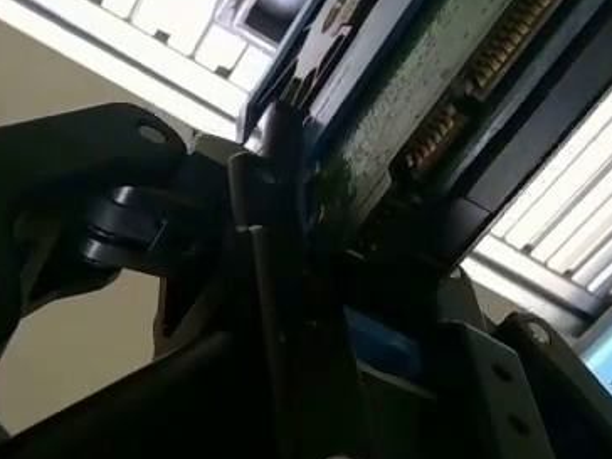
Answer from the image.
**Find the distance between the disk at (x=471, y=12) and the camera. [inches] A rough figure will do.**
4 inches.

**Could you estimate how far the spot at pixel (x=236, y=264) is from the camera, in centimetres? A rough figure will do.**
9 centimetres.

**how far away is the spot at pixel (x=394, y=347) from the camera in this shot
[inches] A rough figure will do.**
4 inches.

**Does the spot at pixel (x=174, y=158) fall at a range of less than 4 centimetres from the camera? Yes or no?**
No.

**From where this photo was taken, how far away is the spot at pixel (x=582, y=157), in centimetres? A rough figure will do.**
42 centimetres.

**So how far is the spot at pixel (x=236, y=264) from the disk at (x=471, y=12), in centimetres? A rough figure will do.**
5 centimetres.

